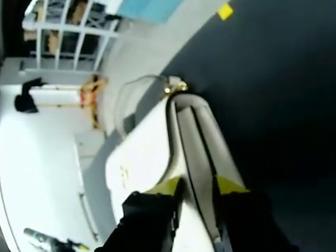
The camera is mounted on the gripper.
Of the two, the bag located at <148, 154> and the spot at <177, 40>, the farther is the spot at <177, 40>.
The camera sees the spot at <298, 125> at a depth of 9.1cm.
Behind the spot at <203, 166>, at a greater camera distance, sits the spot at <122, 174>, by 6.5cm.
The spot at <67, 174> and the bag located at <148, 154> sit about 319.0cm from each other.
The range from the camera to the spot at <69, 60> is 337.1cm.
